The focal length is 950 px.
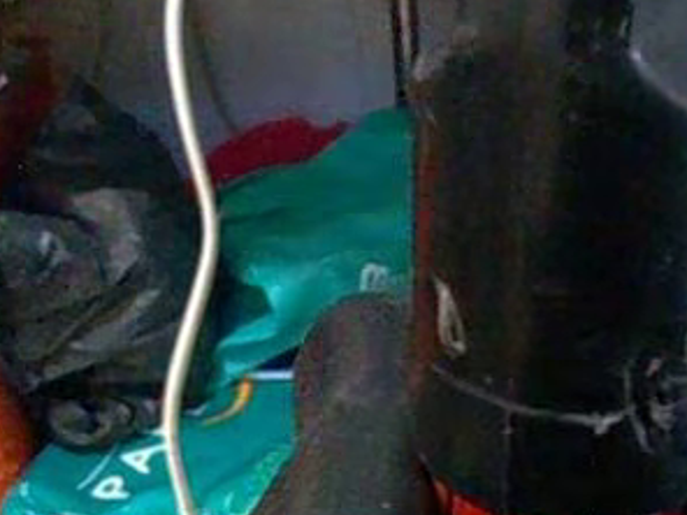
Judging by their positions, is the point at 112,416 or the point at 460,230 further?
the point at 112,416

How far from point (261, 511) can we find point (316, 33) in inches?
32.39

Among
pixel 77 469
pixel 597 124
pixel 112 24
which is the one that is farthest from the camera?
pixel 112 24

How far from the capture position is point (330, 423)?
7.3cm

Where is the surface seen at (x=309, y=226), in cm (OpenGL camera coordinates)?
(-2.2, 2.1, -66.4)

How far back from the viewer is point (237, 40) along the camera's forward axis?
0.86 m

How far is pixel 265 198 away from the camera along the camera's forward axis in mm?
707

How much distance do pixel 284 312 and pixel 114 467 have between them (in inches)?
5.33

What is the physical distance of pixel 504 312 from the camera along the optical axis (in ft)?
0.19

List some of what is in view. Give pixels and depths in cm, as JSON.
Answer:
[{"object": "teal plastic bag", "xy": [193, 488], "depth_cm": 53.6}]

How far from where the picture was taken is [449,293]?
0.198 ft

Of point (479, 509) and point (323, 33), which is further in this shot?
point (323, 33)

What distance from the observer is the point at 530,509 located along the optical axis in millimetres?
61

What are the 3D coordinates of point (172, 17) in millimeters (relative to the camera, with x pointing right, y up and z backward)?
(-71, 101, -424)

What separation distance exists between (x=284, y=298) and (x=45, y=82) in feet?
0.79

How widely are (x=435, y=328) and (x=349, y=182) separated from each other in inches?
26.00

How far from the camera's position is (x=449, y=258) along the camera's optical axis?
2.36 inches

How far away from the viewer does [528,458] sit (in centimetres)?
6.0
